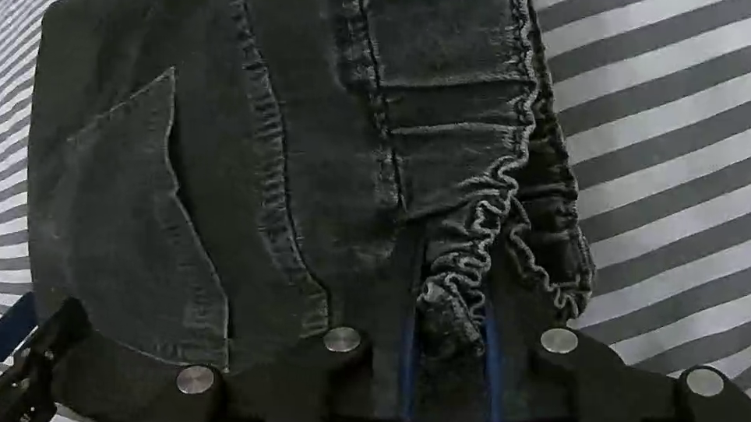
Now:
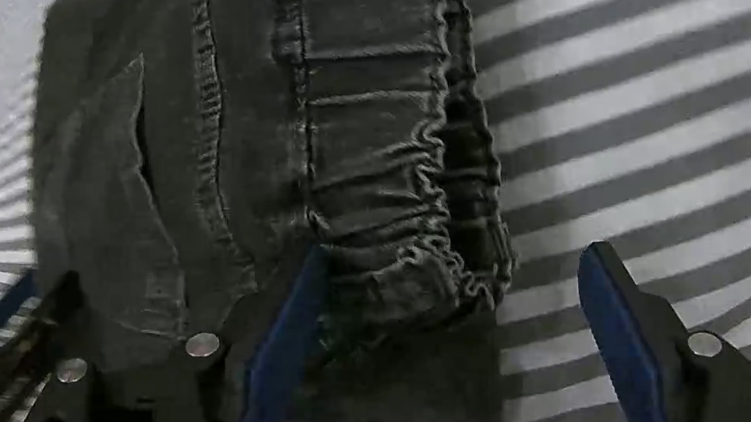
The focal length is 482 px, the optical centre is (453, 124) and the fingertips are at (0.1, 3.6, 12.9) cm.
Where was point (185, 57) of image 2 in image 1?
[231, 74]
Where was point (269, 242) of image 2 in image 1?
[356, 271]
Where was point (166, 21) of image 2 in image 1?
[197, 33]
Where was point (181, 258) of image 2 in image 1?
[225, 286]
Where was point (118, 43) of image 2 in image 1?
[134, 52]
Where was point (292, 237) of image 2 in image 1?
[384, 264]
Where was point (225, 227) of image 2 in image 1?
[297, 257]
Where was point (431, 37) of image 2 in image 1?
[520, 63]
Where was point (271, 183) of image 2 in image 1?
[350, 210]
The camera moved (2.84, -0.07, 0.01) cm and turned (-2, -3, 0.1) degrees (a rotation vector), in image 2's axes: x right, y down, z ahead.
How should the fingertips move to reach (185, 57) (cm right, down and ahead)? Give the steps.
In image 1: (231, 74)
Lens distortion: too large to triangulate
Estimated depth ≈ 15.3 cm
Right of the camera ≈ -9.6 cm
Down from the camera ≈ -2.4 cm
Offset = (right, down, depth) - fingertips = (-9.6, -2.4, 15.3) - (0.1, 3.6, 12.9) = (-9.7, -6.0, 2.4) cm
Would closing now pinch that exact spot? no
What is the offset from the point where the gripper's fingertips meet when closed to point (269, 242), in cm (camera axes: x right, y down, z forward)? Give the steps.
In image 1: (356, 271)
Lens distortion: too large to triangulate
Estimated depth ≈ 12.7 cm
Right of the camera ≈ -5.2 cm
Down from the camera ≈ 3.4 cm
Offset = (right, down, depth) - fingertips = (-5.2, 3.4, 12.7) - (0.1, 3.6, 12.9) = (-5.3, -0.2, -0.2) cm
Would closing now pinch that exact spot? no
